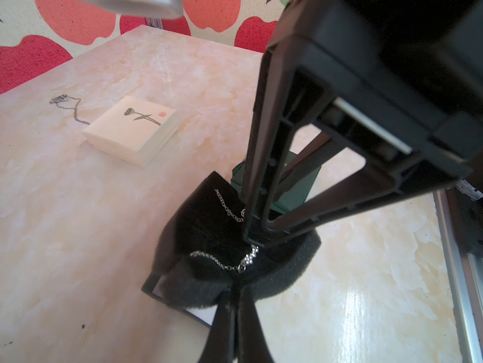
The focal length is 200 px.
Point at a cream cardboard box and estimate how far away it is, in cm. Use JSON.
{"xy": [132, 131], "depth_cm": 26.7}
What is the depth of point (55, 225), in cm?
22.5
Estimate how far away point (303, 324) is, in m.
0.178
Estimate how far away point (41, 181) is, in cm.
26.0
